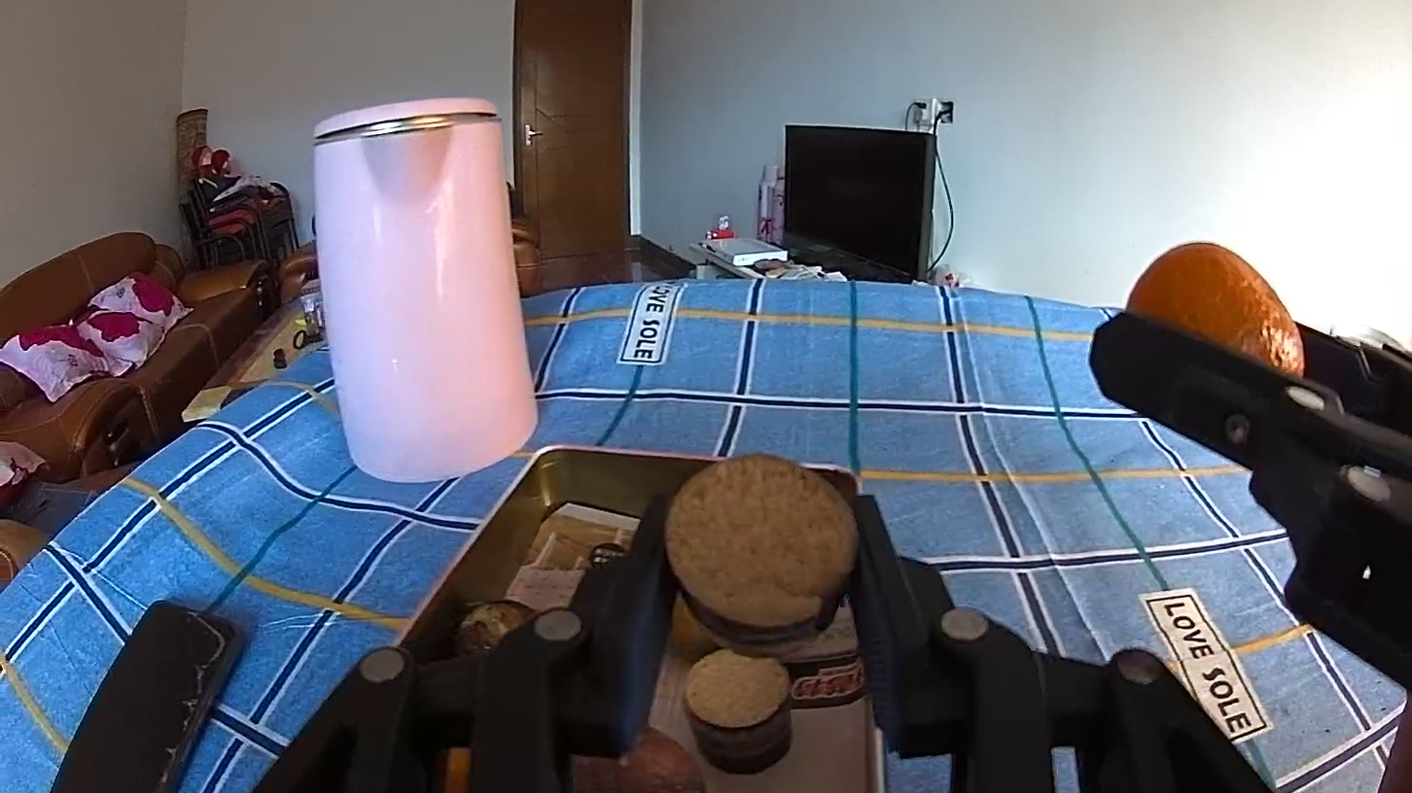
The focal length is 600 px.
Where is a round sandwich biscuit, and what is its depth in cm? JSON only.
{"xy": [761, 541], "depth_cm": 9.8}
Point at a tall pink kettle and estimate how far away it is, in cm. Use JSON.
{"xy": [421, 301], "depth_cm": 28.2}
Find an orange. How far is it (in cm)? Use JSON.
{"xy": [1217, 306], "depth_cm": 9.1}
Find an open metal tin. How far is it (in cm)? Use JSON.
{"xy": [487, 554], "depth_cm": 21.0}
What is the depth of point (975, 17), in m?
1.459
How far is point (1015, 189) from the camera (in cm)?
150.0
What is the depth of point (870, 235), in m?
1.841
